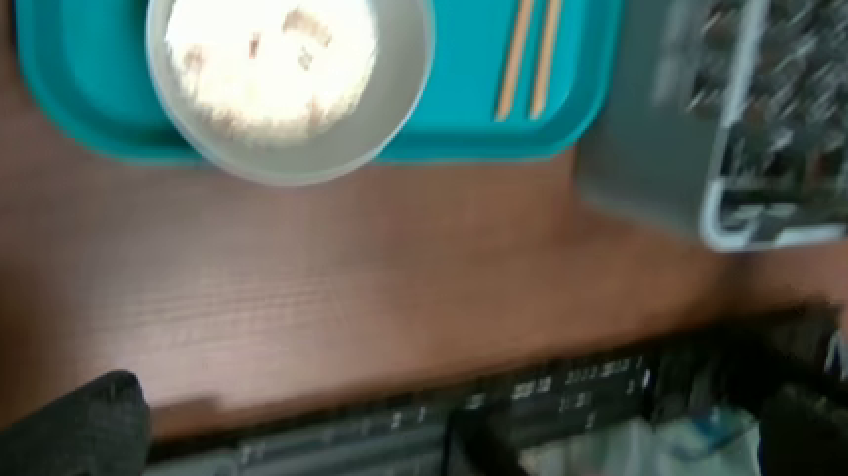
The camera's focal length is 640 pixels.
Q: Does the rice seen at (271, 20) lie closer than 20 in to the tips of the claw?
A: yes
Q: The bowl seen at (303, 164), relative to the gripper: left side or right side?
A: left
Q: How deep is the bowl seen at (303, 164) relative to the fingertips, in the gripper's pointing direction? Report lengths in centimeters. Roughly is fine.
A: around 19 cm
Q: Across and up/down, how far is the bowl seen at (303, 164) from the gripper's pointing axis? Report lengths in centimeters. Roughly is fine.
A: 7 cm to the left and 5 cm down
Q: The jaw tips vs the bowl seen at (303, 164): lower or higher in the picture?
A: lower
